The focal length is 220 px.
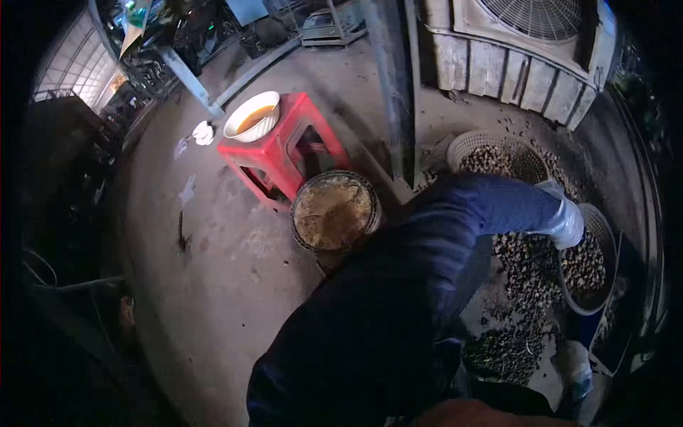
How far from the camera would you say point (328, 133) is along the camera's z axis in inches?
31.66

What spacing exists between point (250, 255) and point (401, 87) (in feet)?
3.229

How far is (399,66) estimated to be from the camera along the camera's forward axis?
44.6 cm

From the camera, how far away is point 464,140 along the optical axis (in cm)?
79.4

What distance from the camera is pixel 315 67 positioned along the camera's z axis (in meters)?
1.651

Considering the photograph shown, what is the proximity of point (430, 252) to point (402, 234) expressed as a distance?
35 millimetres

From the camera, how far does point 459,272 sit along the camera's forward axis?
22.3 cm

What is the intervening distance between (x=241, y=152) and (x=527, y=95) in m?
1.335

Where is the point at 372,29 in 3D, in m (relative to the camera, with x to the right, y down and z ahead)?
(0.064, -0.438, 0.367)

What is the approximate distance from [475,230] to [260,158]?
22.81 inches

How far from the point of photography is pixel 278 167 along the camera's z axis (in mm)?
645

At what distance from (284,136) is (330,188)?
0.215 meters

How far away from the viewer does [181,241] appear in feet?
3.950

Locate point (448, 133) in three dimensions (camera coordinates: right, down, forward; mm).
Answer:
(535, -439, 988)

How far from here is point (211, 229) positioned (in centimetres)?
117.2

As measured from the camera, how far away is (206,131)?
1.535 metres

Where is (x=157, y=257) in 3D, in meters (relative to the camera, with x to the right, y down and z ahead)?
(-1.400, 0.298, 1.166)

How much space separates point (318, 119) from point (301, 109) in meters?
0.094
